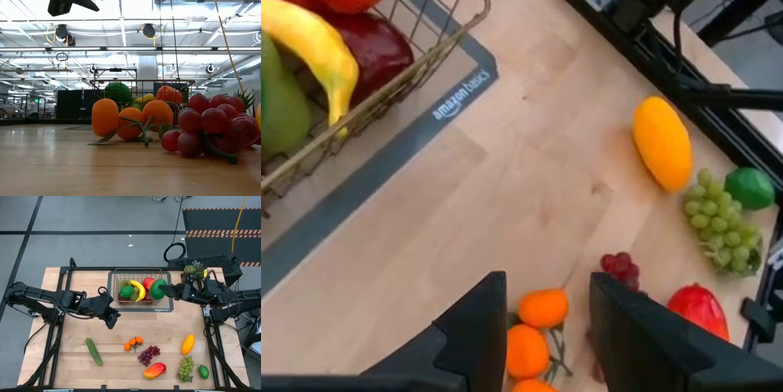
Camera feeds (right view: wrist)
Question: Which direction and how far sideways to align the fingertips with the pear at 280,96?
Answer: 0.173 meters left

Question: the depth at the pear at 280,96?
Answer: 0.286 meters

